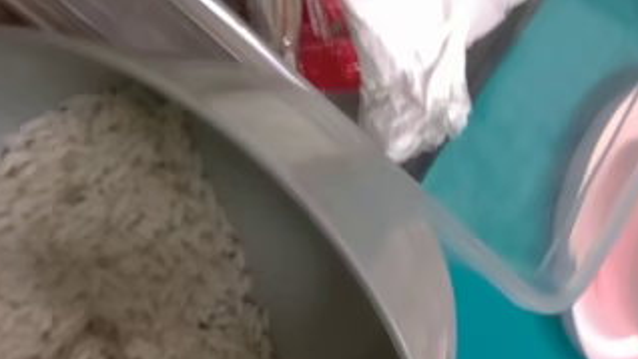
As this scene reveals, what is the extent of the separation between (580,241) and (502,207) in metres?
0.09

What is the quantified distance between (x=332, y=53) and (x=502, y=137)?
4.46 inches

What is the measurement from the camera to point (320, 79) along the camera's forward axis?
198 millimetres

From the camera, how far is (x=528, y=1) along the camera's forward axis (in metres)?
0.28

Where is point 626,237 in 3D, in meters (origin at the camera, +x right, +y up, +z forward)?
(0.159, -0.030, 0.314)

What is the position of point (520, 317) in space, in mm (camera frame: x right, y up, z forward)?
(103, -71, 318)

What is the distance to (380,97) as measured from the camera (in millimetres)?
233

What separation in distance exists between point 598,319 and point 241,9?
9.65 inches

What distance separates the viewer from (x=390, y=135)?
242 millimetres

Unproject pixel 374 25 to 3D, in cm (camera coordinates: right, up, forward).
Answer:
(1.9, 5.0, 21.6)

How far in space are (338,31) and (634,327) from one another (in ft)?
0.76

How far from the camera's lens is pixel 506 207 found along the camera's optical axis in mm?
282

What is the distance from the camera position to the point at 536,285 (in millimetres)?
181

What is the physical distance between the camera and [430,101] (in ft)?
0.78

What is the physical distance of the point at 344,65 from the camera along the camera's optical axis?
19.9 centimetres

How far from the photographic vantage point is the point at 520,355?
12.63 inches
